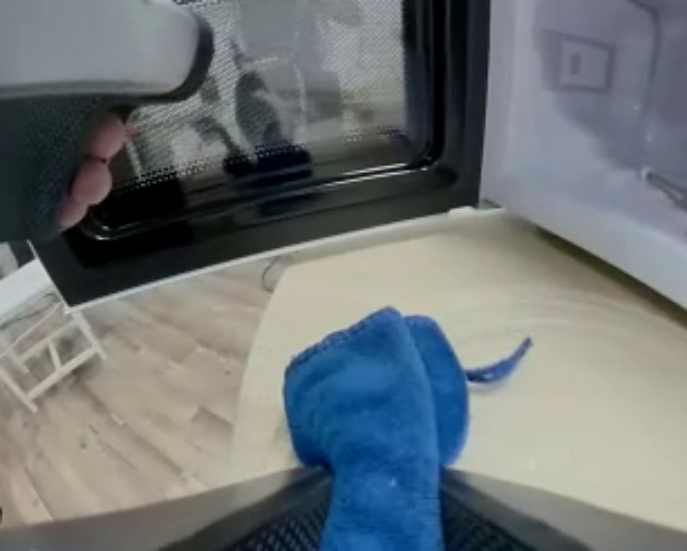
Q1. Between the blue cloth @ (374,399) and pixel (497,231), which is further from where the shot was taken?
A1. Of pixel (497,231) and the blue cloth @ (374,399), the more remote from the camera is pixel (497,231).

Q2. In terms of distance from the camera, does pixel (625,487) exceed pixel (629,169)?
A2. Nope

Q3. Of pixel (224,442) and pixel (394,254), is the latter farther from the camera?
A3. Nope

Q4. From where this photo was taken, how far away is pixel (379,272), in centimeters? No need to be exact.
A4. Pixel (379,272) appears at a camera distance of 25 centimeters.

